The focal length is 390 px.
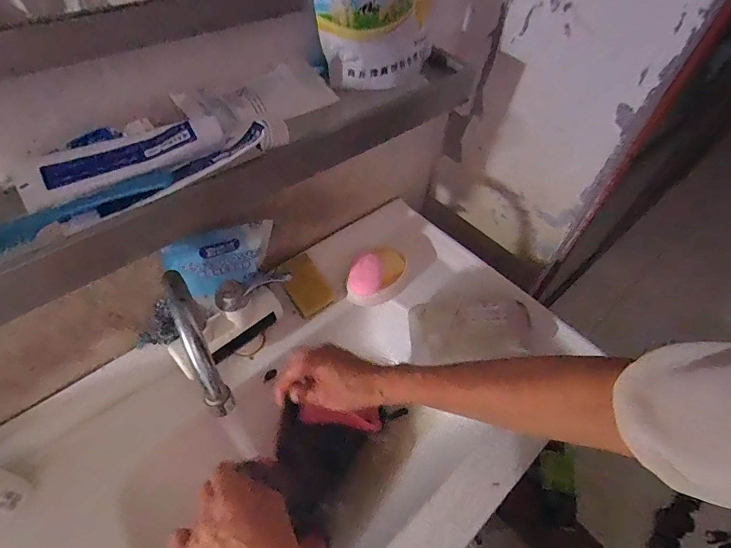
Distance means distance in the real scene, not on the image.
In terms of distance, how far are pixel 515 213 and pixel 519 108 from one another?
0.181 metres

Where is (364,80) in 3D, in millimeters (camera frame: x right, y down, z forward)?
(-1, -217, 441)

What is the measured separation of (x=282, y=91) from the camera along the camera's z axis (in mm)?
428

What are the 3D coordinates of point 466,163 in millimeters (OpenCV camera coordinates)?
(187, -205, 729)

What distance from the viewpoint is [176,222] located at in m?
0.461

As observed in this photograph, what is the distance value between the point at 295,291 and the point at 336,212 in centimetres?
16.3

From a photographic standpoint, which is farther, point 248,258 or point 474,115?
point 474,115

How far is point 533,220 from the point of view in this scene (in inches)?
26.30

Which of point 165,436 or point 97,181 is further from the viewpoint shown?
point 165,436

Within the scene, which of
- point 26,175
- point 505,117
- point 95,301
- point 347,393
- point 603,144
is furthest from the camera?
point 505,117

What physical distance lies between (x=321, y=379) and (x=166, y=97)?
32.0 centimetres

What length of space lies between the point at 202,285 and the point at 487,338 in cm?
39.8

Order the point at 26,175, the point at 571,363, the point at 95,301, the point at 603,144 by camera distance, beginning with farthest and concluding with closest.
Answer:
1. the point at 603,144
2. the point at 95,301
3. the point at 571,363
4. the point at 26,175

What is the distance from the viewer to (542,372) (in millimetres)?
378

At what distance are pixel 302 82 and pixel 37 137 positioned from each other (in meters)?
0.249

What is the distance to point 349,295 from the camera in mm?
641

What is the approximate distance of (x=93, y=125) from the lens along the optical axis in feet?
1.142

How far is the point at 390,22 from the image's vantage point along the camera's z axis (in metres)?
0.407

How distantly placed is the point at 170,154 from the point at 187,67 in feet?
0.328

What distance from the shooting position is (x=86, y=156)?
0.328m

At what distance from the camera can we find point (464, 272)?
0.690 meters

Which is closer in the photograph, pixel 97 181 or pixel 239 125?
pixel 97 181

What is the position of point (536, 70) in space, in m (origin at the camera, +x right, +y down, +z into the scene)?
(0.237, -0.283, 0.547)
